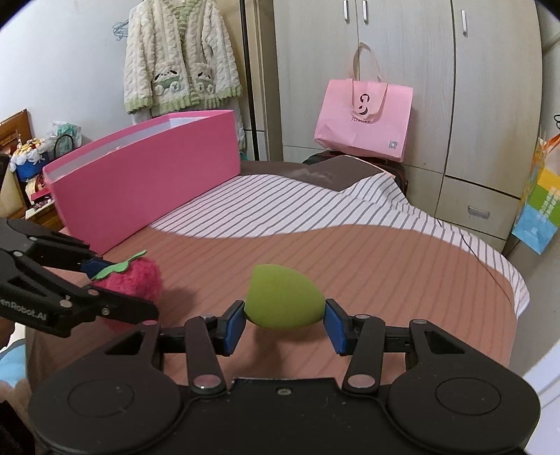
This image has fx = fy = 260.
The point at <142, 181> has a depth from the camera of 279 millimeters.
The point at <364, 220> is at a depth of 288 millimeters.
Taking depth into account, the point at <115, 160> and the point at <364, 220> are 292 millimeters apart.
The distance between the lens and the point at <115, 160> is 238 millimeters.
The front-to-back separation from the point at <376, 375> back to the point at <181, 155> is 254 millimeters.
